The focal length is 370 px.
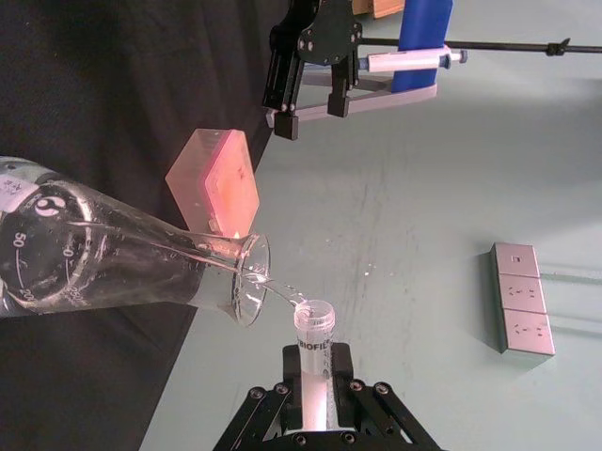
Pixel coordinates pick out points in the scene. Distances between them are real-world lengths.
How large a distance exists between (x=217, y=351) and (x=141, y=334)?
0.462 metres

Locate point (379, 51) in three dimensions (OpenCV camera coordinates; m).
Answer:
(0.312, -0.690, 1.448)

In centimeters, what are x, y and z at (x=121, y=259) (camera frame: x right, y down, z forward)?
(-8.0, 1.5, 16.5)

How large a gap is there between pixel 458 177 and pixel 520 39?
789mm

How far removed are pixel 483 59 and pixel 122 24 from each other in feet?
4.722

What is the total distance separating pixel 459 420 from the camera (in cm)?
66.6

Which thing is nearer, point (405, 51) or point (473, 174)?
point (405, 51)

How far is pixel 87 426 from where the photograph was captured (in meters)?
0.290

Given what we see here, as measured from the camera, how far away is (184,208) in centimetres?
38.2

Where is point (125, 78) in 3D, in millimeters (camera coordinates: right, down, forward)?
(-137, -116, 288)

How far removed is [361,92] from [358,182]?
43.1cm

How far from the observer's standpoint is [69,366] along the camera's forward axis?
0.879ft

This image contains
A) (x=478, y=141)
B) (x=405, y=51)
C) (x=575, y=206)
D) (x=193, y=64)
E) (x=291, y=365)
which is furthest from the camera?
(x=478, y=141)

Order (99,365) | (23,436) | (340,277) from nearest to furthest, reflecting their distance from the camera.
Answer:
1. (23,436)
2. (99,365)
3. (340,277)

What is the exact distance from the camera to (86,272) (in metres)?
0.163

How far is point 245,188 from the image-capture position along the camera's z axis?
1.354 feet

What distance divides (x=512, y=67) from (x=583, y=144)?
1.404 feet

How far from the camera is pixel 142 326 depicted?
0.347 m

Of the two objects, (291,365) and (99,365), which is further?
(99,365)

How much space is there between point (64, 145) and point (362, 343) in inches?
26.23

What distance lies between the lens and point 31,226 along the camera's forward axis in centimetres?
16.0

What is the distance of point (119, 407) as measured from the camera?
327mm

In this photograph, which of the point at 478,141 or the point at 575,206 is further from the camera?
the point at 478,141
